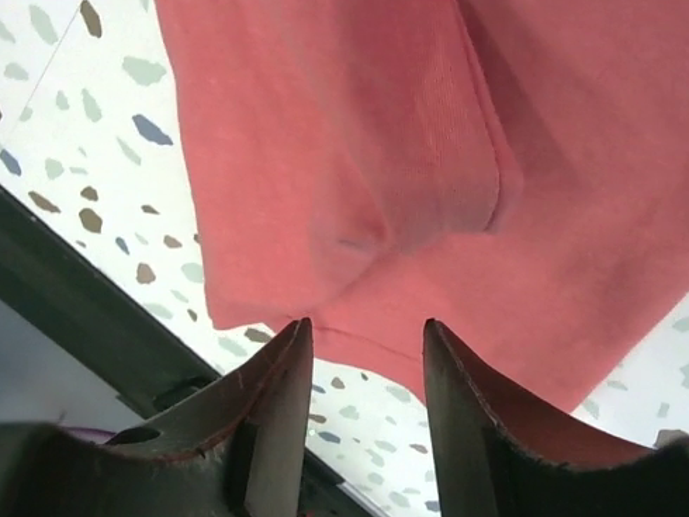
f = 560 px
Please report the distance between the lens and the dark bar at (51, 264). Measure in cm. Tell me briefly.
Roughly 34.6 centimetres from the viewpoint.
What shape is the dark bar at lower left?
long and straight
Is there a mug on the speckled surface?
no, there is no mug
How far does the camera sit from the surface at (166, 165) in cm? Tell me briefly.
It's 25.5 centimetres away.
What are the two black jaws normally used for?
gripping objects
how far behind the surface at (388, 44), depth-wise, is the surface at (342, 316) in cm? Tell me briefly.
About 11.0 centimetres further away.
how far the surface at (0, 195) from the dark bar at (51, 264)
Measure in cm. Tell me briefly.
About 4.9 centimetres, straight-line.
